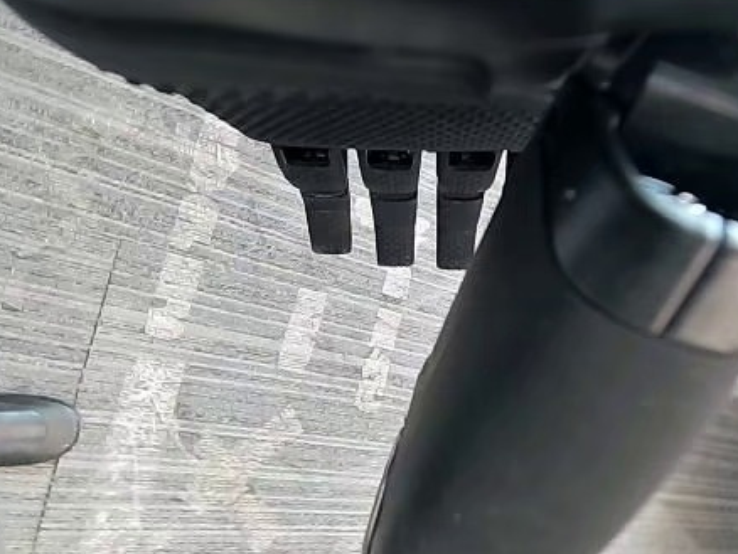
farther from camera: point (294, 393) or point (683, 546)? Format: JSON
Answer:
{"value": "point (683, 546)"}
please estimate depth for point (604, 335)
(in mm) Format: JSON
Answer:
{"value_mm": 48}
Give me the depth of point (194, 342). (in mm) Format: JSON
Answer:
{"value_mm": 612}
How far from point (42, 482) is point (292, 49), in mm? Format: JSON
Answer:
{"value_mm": 625}
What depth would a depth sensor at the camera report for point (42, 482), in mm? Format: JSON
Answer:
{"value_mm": 539}
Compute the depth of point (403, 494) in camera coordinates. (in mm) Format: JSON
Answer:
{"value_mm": 70}
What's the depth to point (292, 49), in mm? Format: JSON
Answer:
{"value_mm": 50}
